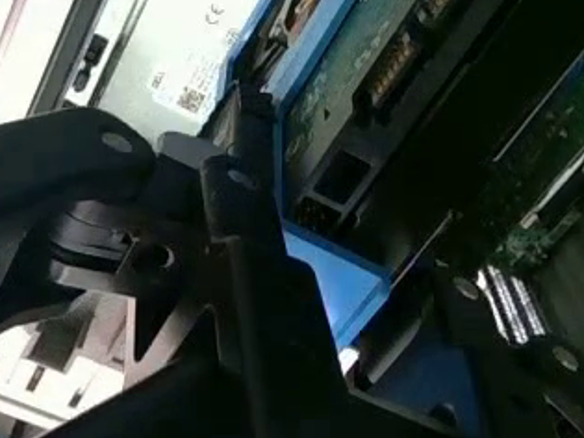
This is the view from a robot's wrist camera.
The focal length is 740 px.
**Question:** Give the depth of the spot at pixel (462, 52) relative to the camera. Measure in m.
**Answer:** I'd estimate 0.116 m.

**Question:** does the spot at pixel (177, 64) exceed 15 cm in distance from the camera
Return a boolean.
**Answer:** true

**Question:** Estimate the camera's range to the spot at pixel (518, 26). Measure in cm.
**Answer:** Close to 11.3 cm.

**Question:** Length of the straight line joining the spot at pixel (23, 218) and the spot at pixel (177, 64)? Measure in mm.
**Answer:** Estimated: 235 mm.

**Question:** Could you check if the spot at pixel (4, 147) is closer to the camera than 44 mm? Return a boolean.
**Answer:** false

